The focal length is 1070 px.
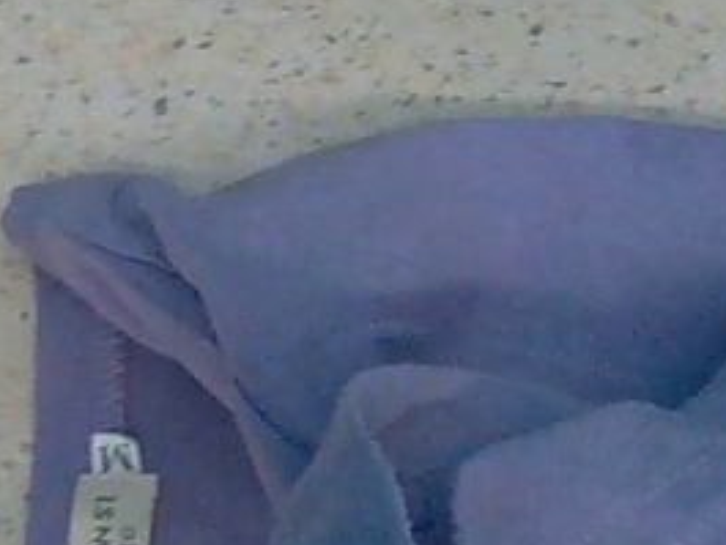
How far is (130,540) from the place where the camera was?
20.7 centimetres

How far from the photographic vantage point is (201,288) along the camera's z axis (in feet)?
0.701

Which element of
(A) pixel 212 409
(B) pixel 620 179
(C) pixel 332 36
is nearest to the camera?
(A) pixel 212 409

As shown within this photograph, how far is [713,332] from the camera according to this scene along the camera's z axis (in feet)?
0.755

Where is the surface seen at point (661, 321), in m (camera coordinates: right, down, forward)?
(0.060, 0.010, 0.230)

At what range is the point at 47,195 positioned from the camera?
0.770 ft

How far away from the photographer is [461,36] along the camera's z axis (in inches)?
10.83

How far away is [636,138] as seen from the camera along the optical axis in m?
0.245

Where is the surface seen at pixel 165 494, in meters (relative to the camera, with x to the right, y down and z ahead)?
(-0.040, 0.045, 0.211)

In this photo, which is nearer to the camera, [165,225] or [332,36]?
[165,225]

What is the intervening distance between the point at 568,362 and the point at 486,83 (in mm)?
79

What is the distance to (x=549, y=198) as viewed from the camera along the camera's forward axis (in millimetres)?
235

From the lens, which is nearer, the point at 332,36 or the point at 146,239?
the point at 146,239

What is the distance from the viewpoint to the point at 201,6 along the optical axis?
0.896 ft

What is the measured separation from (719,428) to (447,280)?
5.9cm

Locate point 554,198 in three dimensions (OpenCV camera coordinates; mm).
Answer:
(39, -15, 235)

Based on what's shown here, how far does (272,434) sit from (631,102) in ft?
0.421

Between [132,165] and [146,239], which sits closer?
[146,239]

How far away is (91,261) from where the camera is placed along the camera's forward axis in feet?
0.724

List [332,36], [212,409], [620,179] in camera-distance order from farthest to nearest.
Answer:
[332,36] > [620,179] > [212,409]

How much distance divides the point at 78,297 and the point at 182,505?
0.053 m

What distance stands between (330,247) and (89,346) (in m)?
0.056
